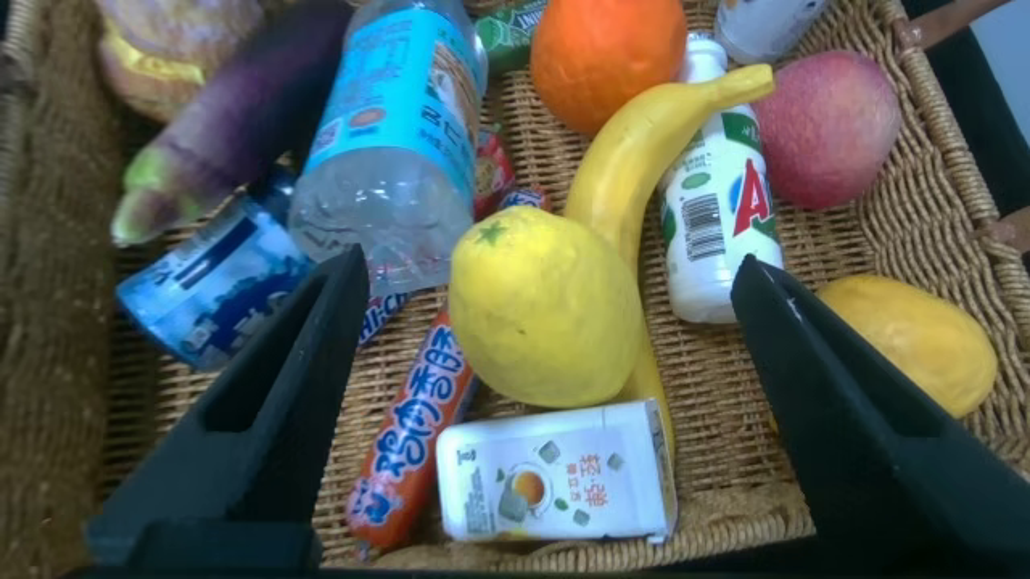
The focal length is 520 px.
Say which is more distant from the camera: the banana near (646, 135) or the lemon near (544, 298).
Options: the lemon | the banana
the banana
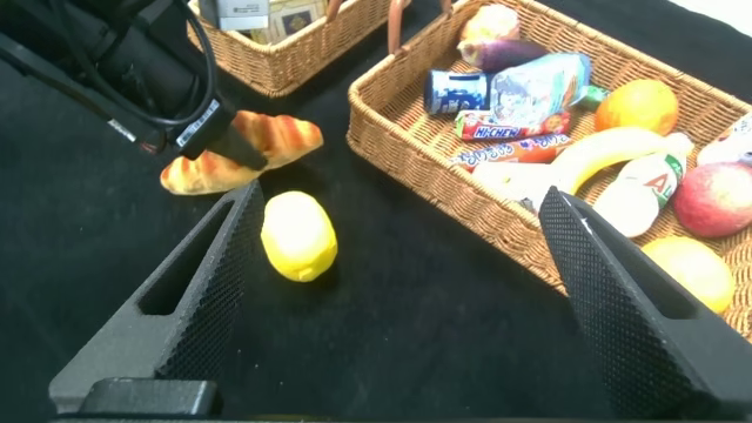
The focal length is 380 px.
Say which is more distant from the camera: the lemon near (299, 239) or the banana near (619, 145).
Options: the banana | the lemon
the banana
